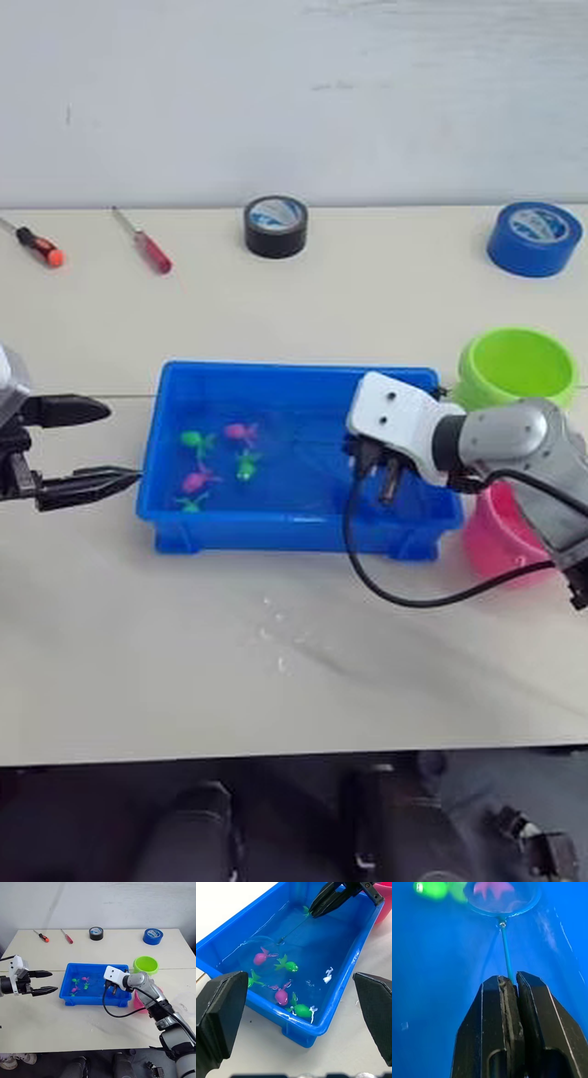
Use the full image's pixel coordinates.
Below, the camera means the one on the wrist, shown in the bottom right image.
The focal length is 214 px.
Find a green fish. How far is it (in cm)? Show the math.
Location: (434, 887)
Edges: (413, 885), (465, 886)
Size in pixels = sqrt((465 - 413)**2 + (886 - 885)**2) = 52 px
Actual size ~ 3.9 cm
Distance = focal length * actual size / size in pixels = 214 * 3.9 / 52 = 16.1 cm
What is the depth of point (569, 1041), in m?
0.057
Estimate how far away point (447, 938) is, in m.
0.160
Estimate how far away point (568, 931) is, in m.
0.170
